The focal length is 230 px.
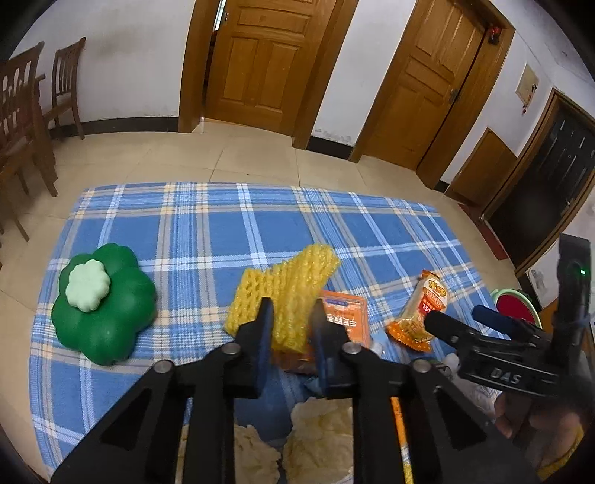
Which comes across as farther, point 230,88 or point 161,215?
point 230,88

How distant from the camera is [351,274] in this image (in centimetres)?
21.6

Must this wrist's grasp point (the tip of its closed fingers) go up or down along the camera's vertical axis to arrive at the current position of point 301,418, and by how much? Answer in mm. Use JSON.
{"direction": "down", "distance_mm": 51}

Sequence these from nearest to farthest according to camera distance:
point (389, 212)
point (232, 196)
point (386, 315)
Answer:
point (386, 315) < point (232, 196) < point (389, 212)

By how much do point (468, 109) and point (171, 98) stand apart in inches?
94.97

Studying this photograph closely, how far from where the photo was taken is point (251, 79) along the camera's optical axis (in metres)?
1.387

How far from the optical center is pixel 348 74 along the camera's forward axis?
3.822 feet

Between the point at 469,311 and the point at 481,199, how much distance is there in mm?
2719

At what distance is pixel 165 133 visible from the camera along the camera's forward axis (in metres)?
1.360

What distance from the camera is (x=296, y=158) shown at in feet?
4.907

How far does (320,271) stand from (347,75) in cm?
158.7

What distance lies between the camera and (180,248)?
18.4 centimetres

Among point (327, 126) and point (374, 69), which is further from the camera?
point (327, 126)

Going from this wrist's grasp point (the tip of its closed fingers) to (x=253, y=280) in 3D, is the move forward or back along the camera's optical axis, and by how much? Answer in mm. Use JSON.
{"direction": "forward", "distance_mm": 19}

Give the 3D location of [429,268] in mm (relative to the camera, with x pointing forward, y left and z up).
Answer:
(252, -171, -28)

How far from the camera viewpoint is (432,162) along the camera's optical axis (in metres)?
1.841

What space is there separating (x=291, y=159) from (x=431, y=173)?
4.677 feet

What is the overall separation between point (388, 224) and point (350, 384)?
10.22 inches

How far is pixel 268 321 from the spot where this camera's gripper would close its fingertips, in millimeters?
33

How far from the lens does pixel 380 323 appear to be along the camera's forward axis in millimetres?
187

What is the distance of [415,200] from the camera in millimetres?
1615

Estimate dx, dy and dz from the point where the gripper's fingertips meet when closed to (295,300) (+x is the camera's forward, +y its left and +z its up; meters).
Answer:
(-0.013, -0.001, 0.007)

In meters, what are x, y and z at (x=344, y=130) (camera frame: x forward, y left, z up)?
(1.516, -0.366, 0.861)

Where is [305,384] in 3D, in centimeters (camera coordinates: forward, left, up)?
(13.7, -0.7, -9.4)

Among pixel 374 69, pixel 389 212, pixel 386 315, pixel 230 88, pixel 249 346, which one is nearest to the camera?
pixel 249 346

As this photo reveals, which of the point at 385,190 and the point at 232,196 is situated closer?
the point at 232,196

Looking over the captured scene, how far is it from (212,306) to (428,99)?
2.246m
